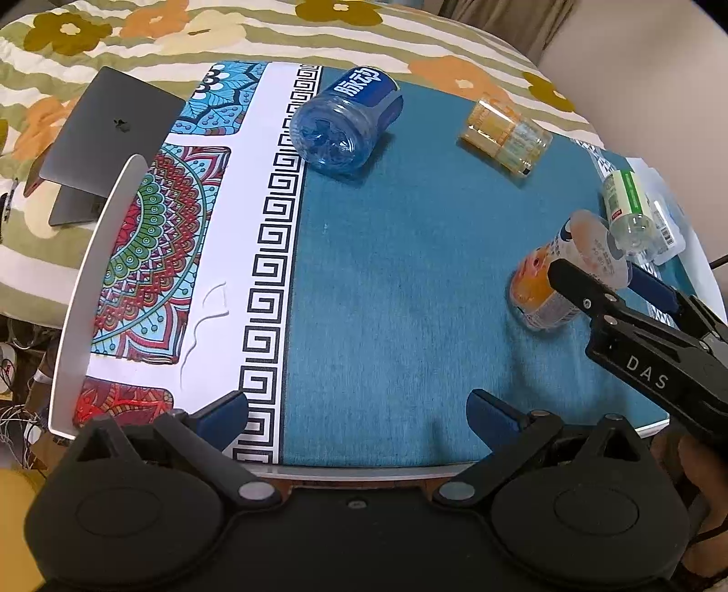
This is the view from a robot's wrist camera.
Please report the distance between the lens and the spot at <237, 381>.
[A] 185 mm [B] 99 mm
[A]
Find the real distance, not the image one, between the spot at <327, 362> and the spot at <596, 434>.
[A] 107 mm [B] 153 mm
[B]
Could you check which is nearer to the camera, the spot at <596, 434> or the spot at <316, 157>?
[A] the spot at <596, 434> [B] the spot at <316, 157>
[A]
